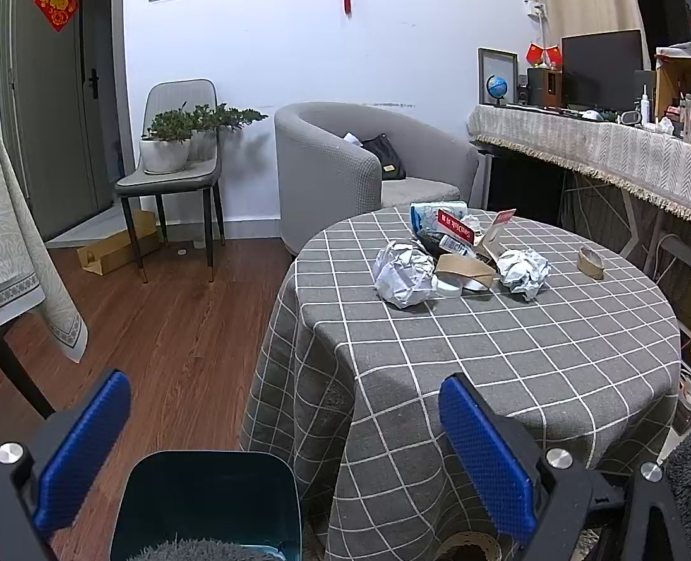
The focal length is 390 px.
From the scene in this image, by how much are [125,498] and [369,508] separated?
31.4 cm

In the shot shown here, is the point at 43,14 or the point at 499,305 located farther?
the point at 43,14

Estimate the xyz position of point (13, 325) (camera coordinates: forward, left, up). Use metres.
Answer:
(1.105, 1.286, -0.201)

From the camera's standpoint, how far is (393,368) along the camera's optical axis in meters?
0.283

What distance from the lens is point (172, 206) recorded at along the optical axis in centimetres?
183.0

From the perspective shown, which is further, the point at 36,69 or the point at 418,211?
the point at 36,69

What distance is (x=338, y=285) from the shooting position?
0.399 meters

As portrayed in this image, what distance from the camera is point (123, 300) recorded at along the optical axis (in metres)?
1.344

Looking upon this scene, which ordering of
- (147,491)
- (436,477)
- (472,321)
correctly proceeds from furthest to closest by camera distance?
(147,491) → (472,321) → (436,477)

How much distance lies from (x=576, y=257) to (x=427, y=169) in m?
1.174

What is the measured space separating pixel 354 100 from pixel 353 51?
0.800 feet

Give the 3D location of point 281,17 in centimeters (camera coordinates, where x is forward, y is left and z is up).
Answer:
(149.3, 25.3, 122.8)

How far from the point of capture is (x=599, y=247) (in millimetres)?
525

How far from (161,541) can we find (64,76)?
107.30 inches

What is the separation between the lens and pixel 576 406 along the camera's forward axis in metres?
0.239

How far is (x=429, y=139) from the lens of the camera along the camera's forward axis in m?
1.547

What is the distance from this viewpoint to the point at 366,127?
1.639m

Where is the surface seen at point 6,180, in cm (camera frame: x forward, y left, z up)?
(41.5, 51.7, 15.4)

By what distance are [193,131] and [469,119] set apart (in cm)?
137.0

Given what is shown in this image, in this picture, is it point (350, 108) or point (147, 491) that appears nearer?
point (147, 491)

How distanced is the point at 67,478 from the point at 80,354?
677mm

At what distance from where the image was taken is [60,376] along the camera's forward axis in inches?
36.03

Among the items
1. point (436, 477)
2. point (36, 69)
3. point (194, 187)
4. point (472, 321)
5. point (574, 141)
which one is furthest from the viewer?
point (36, 69)
